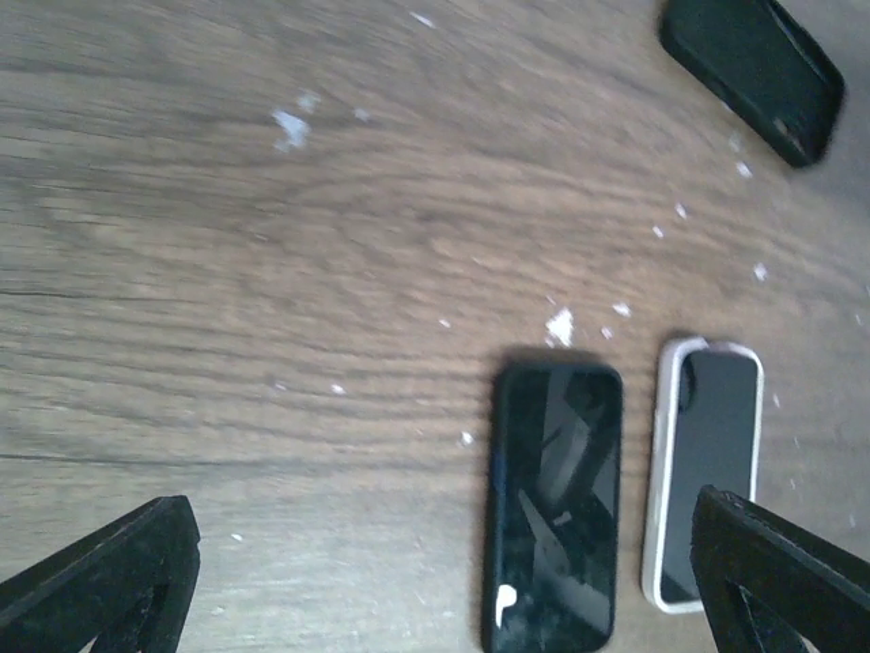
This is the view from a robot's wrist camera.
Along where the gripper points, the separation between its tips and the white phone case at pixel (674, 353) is 0.196 m.
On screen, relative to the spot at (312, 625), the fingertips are higher.
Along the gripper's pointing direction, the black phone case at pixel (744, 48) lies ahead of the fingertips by 0.306 m.
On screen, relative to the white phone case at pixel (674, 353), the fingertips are lower.
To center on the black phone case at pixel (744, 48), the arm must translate right.
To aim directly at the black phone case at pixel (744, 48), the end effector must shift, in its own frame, up.
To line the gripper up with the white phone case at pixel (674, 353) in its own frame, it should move 0.132 m right and 0.066 m down.
